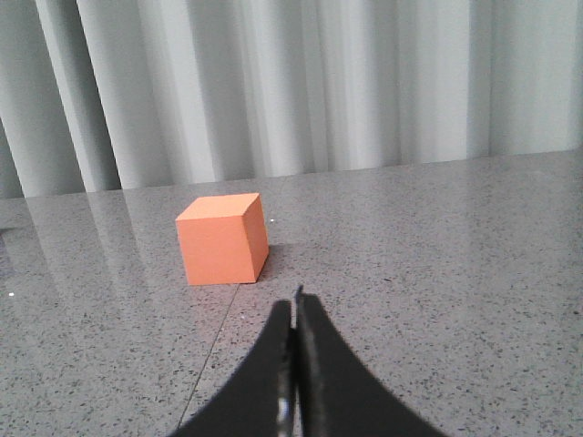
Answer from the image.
Tell me the distance from the viewpoint to the orange cube near (222, 238). (in centimeters)
The camera is 37 cm from the orange cube near (222, 238).

Tell me the distance from the viewpoint to the surface at (142, 366). (in centimeters)
The camera is 29 cm from the surface at (142, 366).

Tell me the distance from the viewpoint to the surface at (241, 64). (in centimeters)
The camera is 69 cm from the surface at (241, 64).

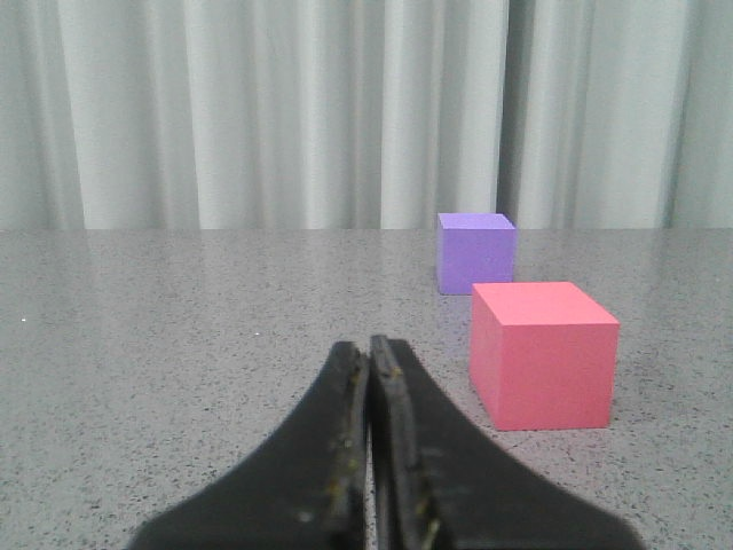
Tell me the distance from the viewpoint to the purple cube near (475, 252). (in centimeters)
The camera is 48 cm from the purple cube near (475, 252).

Tell me the distance from the viewpoint to the red-pink cube near (543, 354). (in centimeters)
The camera is 29 cm from the red-pink cube near (543, 354).

Tell me the distance from the viewpoint to the surface at (667, 169). (in centimeters)
The camera is 70 cm from the surface at (667, 169).

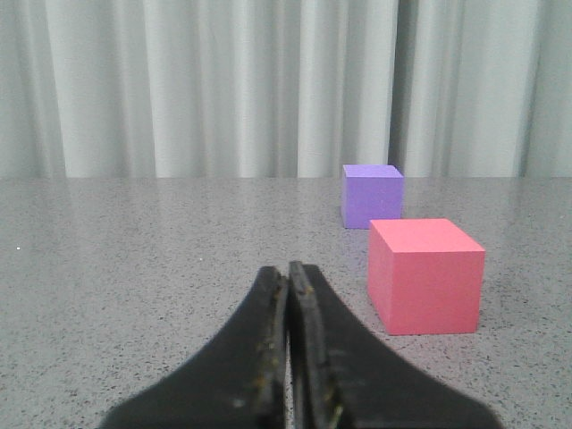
Tell me the distance from the viewpoint to the surface at (82, 393). (in centimeters)
The camera is 25 cm from the surface at (82, 393).

Tell me the distance from the viewpoint to the surface at (28, 405). (in centimeters)
The camera is 24 cm from the surface at (28, 405).

Tell me the distance from the viewpoint to the surface at (440, 265). (in centimeters)
The camera is 28 cm from the surface at (440, 265).

